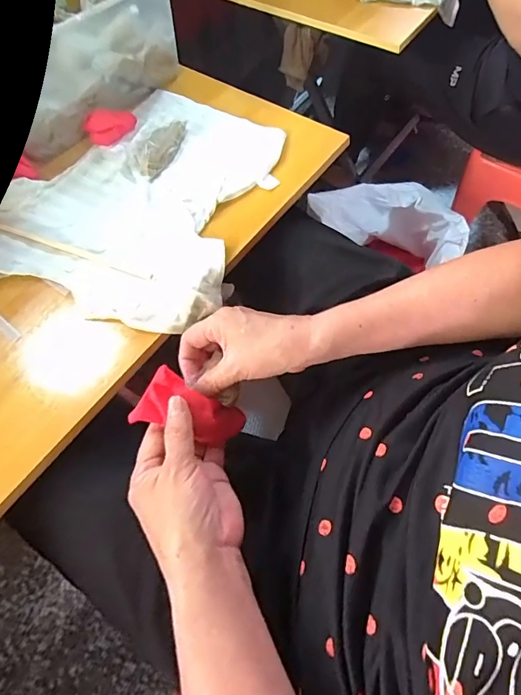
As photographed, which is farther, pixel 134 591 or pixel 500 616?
pixel 134 591

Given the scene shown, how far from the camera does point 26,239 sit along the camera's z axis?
19.77 inches

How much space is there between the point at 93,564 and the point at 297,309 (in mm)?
281

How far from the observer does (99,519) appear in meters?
0.434

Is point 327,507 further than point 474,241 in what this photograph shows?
No

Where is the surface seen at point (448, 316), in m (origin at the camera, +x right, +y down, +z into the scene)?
(0.160, -0.029, 0.341)

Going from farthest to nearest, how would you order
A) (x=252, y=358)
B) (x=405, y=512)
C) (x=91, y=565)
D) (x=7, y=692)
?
(x=7, y=692), (x=91, y=565), (x=252, y=358), (x=405, y=512)

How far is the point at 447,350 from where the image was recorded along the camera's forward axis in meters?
0.373

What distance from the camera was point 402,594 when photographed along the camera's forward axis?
27.5cm

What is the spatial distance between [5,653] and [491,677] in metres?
0.896

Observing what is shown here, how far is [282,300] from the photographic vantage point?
19.04 inches

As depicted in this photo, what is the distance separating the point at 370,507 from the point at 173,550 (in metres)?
0.133

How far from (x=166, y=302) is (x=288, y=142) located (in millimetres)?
254

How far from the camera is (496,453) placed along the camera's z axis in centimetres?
21.1

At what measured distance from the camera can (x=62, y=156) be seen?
56.6cm

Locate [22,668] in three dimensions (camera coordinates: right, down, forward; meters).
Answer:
(-0.347, 0.462, 0.852)

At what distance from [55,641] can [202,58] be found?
3.645 ft

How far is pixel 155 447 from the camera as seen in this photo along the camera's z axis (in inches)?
15.09

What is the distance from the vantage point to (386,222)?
0.823 meters

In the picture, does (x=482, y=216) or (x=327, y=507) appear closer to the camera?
(x=327, y=507)

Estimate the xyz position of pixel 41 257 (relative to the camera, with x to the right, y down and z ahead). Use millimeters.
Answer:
(-232, -106, 486)

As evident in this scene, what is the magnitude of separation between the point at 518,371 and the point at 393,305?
13.8cm

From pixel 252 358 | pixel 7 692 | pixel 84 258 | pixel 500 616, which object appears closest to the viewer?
pixel 500 616
